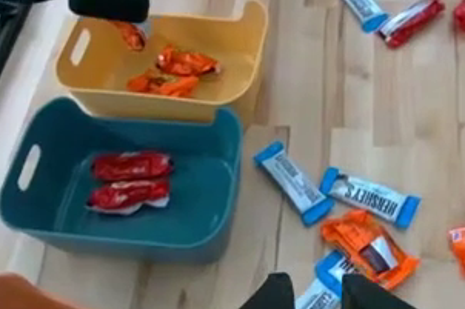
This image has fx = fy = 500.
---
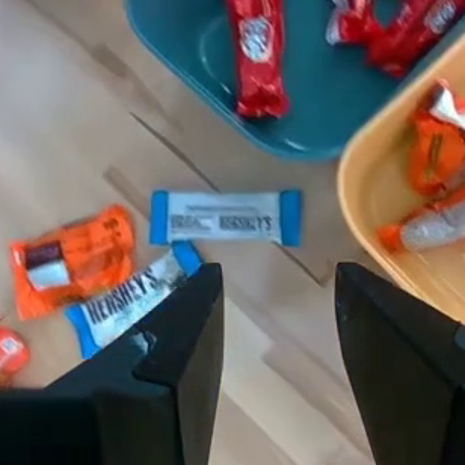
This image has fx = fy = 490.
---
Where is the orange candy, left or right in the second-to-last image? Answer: Right
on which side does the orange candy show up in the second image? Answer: Left
